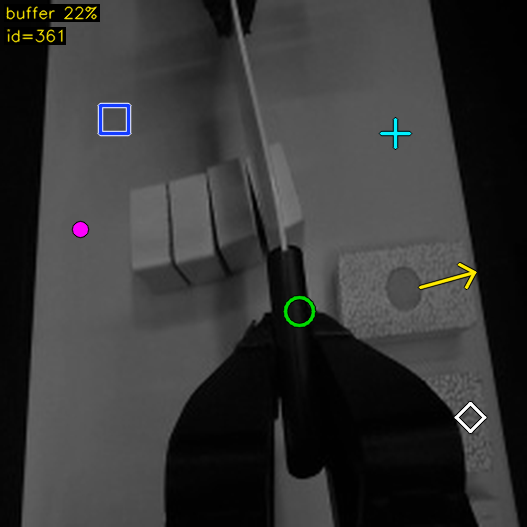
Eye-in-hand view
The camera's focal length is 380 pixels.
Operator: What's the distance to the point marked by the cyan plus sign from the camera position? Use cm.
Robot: 25.1
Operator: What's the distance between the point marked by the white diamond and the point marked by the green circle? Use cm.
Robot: 13.1
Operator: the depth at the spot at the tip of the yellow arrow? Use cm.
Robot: 22.3
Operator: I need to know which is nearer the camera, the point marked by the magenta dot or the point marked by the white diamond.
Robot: point marked by the white diamond
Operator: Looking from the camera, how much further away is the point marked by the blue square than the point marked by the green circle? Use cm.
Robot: 16.0
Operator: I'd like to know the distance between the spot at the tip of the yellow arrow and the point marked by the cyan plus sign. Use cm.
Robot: 8.5
